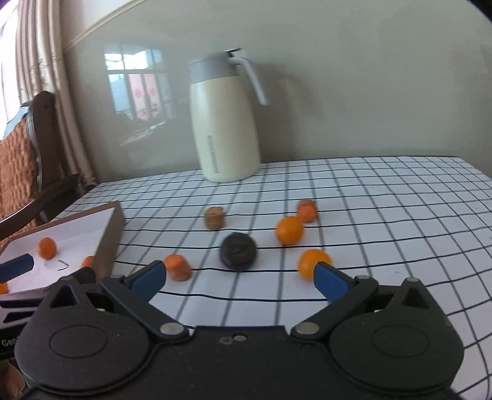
To swap the places of the cream thermos jug and the smoother orange at <306, 207>, which way in the image must the smoother orange at <306, 207> move, left or right?
left

In a depth map coloured red for near and blue for far, would the cream thermos jug be redder than the small orange at <289, 230>?
no

After mirroring the image left-to-right, would the cream thermos jug sit to the right or left of the smoother orange at <306, 207>?
right

At a constant speed, which of the dark round fruit at <238, 247> or the cream thermos jug would the camera reach later if heading straight for it?
the cream thermos jug

